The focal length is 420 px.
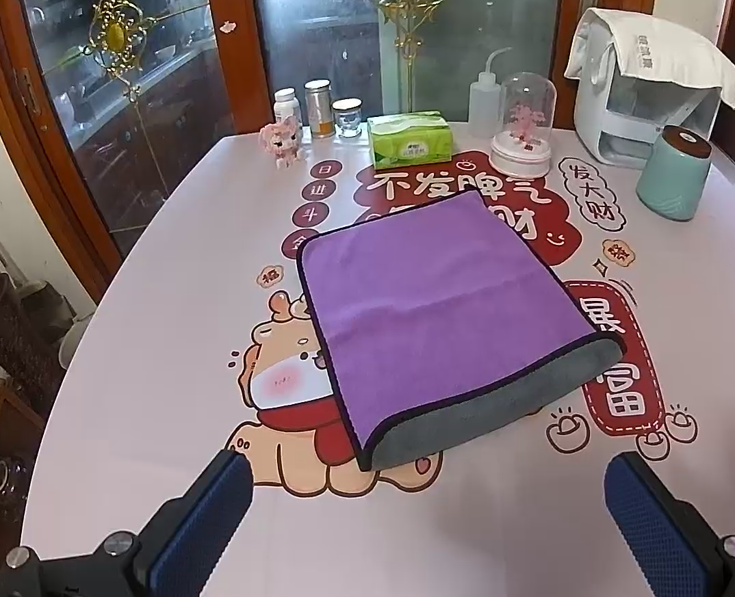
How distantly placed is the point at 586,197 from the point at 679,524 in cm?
64.8

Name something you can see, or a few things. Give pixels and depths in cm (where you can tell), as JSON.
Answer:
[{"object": "white appliance", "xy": [645, 98], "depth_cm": 57.3}, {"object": "teal canister", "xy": [673, 180], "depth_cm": 51.2}, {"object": "green tissue box", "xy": [408, 139], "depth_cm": 65.3}, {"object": "glass dome ornament", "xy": [522, 129]}, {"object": "purple towel", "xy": [433, 303], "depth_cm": 46.9}]

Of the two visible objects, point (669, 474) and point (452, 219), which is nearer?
point (669, 474)

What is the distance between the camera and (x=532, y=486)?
12.61 inches

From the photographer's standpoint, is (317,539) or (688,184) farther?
(688,184)

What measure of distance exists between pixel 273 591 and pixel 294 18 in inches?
36.21

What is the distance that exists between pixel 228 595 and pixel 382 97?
900 millimetres

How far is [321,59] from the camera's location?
78.1cm

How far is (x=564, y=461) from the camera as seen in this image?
12.99 inches

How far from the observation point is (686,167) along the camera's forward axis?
1.585 feet

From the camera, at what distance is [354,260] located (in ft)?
1.740

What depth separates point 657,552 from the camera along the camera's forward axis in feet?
0.212

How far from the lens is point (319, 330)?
460 millimetres

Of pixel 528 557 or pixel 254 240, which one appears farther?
pixel 254 240

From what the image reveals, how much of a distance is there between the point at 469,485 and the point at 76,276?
4.876ft

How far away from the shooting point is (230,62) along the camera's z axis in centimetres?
76.2

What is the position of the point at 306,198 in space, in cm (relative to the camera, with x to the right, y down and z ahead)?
(-9.9, -15.8, 65.4)

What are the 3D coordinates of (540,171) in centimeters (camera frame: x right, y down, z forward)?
(28.0, -21.7, 63.9)
